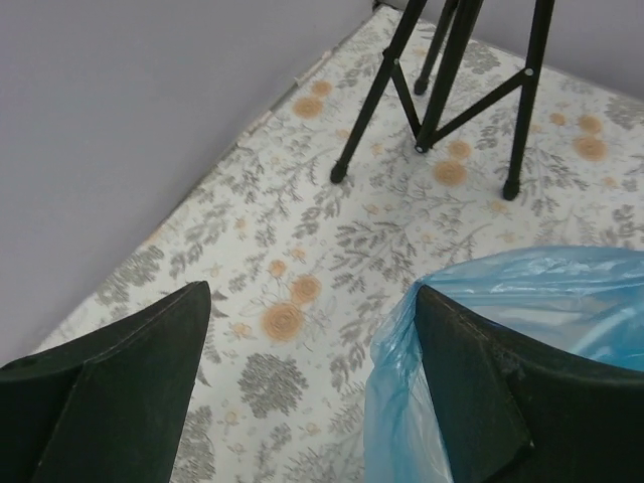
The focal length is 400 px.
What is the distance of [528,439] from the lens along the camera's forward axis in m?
0.07

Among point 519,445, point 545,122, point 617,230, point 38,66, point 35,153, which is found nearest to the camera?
point 519,445

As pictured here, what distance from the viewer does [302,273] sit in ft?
1.35

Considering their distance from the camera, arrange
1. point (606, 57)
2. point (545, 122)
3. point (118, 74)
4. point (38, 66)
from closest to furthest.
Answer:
point (38, 66), point (118, 74), point (545, 122), point (606, 57)

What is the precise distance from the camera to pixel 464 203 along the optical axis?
446 mm

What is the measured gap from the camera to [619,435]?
5.3cm

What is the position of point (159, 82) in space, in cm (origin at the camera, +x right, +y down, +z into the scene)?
(-14.8, -15.7, 37.6)

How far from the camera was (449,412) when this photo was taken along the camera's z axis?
0.11m

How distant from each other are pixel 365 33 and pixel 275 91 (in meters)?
0.18

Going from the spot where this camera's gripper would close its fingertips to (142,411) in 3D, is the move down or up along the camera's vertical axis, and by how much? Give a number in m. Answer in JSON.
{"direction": "down", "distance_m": 0.021}

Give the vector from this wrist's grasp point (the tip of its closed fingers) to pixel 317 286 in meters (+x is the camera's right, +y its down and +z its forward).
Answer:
(0.005, 0.024, 0.256)

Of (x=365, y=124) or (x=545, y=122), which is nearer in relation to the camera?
(x=365, y=124)

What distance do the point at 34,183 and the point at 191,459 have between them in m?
0.26

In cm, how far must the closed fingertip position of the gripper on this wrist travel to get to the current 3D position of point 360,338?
24.5

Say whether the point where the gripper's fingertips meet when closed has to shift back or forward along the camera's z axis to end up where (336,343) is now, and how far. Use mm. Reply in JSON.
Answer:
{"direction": "forward", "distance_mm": 228}

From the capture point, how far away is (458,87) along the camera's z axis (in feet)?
1.75

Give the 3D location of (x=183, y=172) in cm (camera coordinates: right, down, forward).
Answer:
(-15.2, -8.5, 46.0)

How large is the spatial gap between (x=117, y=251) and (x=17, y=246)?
9.9 cm

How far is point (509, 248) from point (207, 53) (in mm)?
380

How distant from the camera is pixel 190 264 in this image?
1.380 feet

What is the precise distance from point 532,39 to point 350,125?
0.23 m

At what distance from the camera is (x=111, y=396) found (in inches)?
3.09

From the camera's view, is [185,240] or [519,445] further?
[185,240]

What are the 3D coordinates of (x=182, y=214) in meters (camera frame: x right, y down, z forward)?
(-0.150, -0.035, 0.449)

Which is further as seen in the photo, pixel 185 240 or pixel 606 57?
pixel 606 57

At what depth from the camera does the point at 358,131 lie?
400 mm

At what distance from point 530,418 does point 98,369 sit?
0.261 feet
